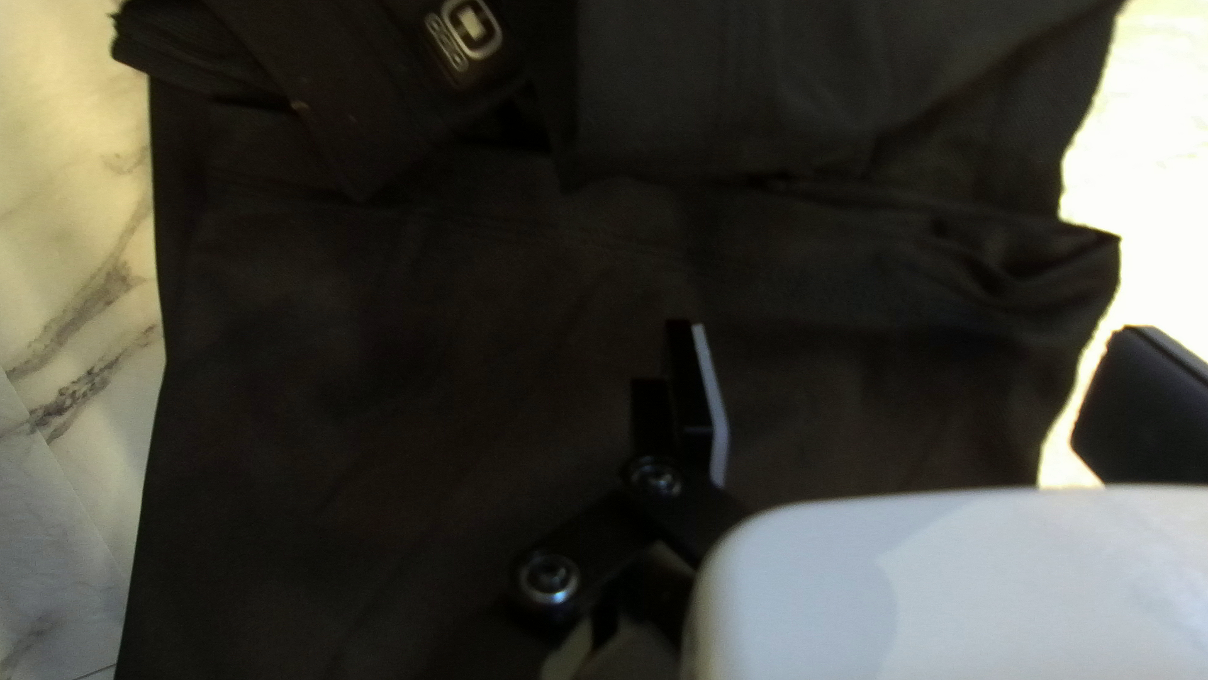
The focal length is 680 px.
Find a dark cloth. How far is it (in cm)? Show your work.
Pixel: (413, 329)
Endpoints: (166, 340), (1086, 340)
Size in the image = 1086 - 166 = 920 px
Actual size ~ 27.1 cm
Distance = focal length * actual size / size in the image = 680 * 27.1 / 920 = 20.0 cm
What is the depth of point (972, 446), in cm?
19.2
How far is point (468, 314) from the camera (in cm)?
19.8
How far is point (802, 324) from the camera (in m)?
0.18
